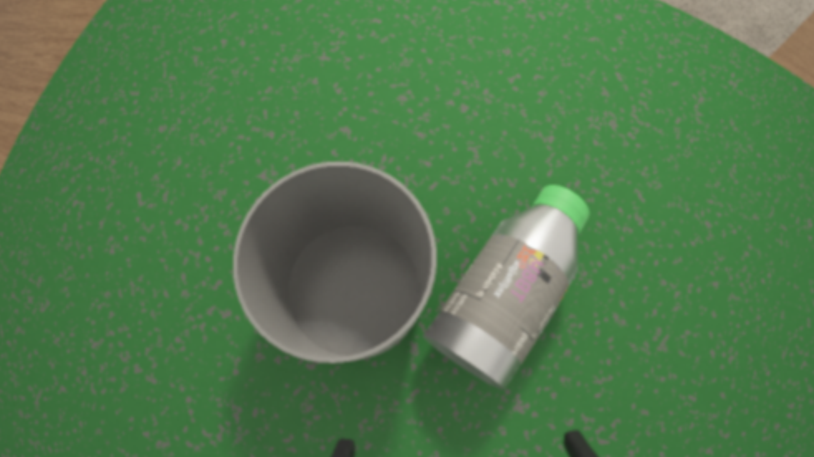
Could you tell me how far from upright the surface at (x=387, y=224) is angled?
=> About 3°.
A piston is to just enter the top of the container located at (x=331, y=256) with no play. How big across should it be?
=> About 8.1 cm.
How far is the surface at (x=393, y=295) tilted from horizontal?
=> About 0°.
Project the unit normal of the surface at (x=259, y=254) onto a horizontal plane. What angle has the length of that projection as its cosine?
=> About 3°.
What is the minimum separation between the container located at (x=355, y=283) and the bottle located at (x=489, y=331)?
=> About 0.7 cm.
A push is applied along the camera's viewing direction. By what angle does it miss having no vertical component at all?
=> About 72°.
